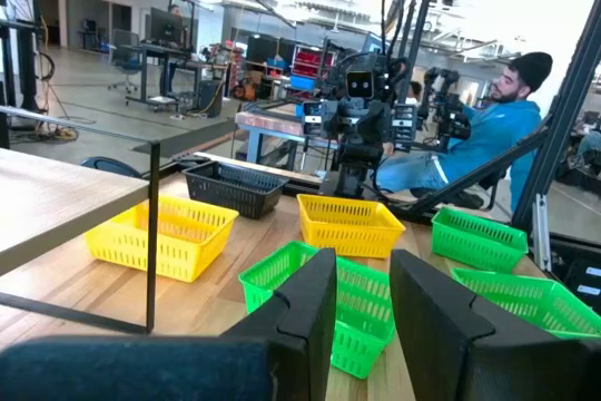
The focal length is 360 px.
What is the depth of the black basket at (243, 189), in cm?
62.5
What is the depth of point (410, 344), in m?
0.087
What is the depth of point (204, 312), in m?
0.370
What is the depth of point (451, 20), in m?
3.322
